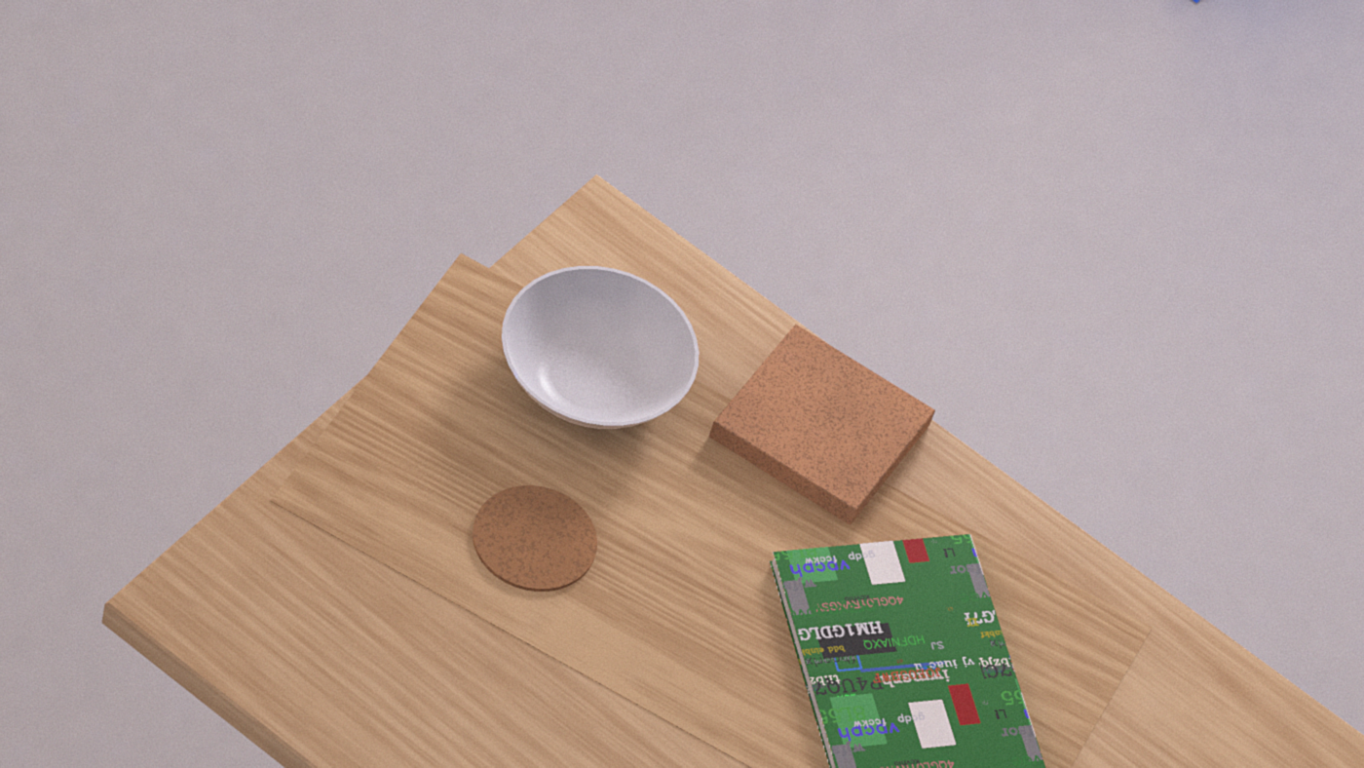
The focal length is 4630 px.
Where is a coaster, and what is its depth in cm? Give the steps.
Position in the image: (535, 538)
Edges: (473, 538), (596, 538)
Size in the image = 596 - 473 = 123 px
True size: about 9.5 cm
Depth = focal length * true size / size in the image = 4630 * 9.5 / 123 = 357.6 cm
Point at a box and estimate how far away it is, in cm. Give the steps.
Position in the image: (821, 424)
Edges: (749, 378), (894, 468)
Size in the image = sqrt((894 - 749)^2 + (468 - 378)^2) = 171 px
True size: about 13.4 cm
Depth = focal length * true size / size in the image = 4630 * 13.4 / 171 = 362.8 cm
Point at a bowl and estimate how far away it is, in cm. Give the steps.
Position in the image: (599, 347)
Edges: (503, 347), (698, 347)
Size in the image = 698 - 503 = 195 px
True size: about 15.2 cm
Depth = focal length * true size / size in the image = 4630 * 15.2 / 195 = 360.9 cm
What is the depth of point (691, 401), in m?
3.62
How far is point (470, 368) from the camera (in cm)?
359.6
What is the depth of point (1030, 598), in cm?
356.4
